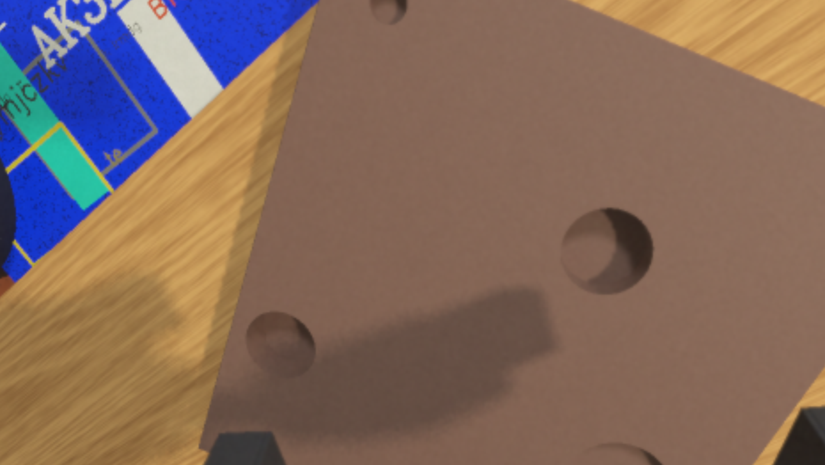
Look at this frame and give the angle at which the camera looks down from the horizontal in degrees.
71
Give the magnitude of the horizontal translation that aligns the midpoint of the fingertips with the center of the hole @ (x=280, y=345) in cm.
9.1
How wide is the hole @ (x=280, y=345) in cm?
2.6
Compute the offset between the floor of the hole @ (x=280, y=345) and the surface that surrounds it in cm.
1.2
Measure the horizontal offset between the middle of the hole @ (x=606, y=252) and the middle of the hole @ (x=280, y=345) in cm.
11.7
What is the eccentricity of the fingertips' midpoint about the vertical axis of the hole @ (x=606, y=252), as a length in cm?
3.2
